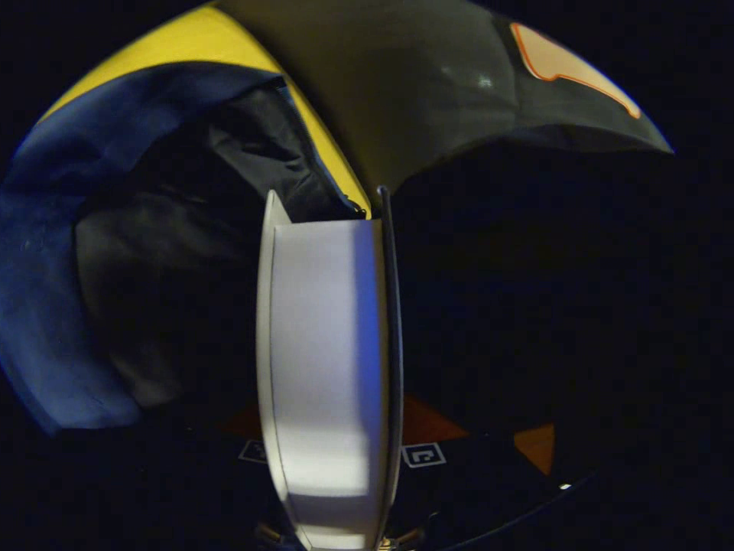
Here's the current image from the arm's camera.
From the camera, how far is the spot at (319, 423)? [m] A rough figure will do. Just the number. 0.06
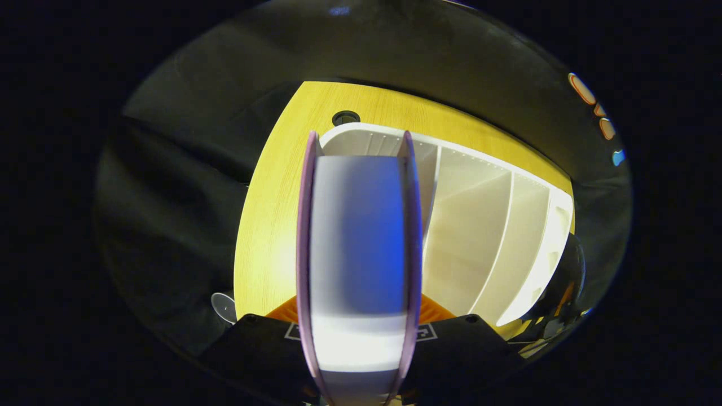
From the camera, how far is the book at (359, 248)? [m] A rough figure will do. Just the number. 0.08
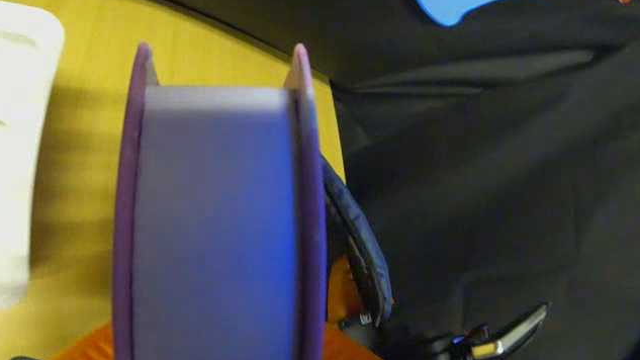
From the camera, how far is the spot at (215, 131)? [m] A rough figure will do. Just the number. 0.09
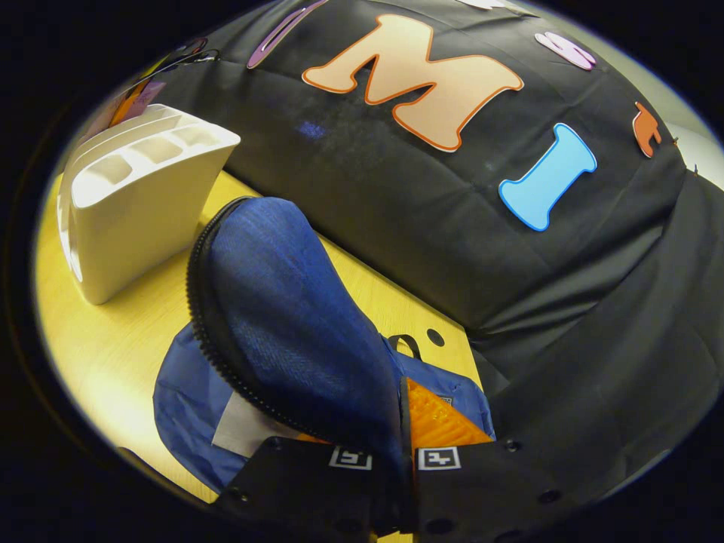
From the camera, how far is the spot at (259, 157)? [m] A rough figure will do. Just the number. 0.44
